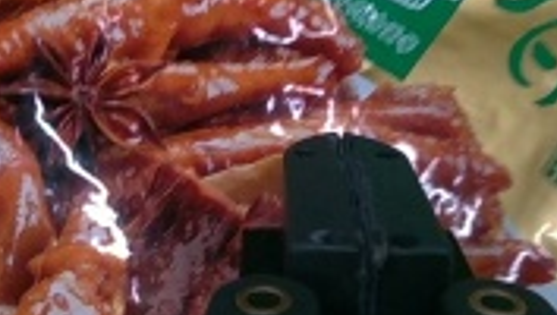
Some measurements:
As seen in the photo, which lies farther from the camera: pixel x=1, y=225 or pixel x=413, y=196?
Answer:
Pixel x=1, y=225
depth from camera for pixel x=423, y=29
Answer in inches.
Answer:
~5.2in
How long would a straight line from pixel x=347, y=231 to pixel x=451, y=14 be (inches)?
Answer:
~2.7in
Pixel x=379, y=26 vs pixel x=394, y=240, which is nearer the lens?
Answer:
Pixel x=394, y=240
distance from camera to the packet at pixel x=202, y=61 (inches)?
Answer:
~5.1in
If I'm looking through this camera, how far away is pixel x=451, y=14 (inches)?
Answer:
~5.2in
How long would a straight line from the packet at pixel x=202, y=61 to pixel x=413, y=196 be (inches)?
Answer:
~2.3in
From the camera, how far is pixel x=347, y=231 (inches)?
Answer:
~3.2in
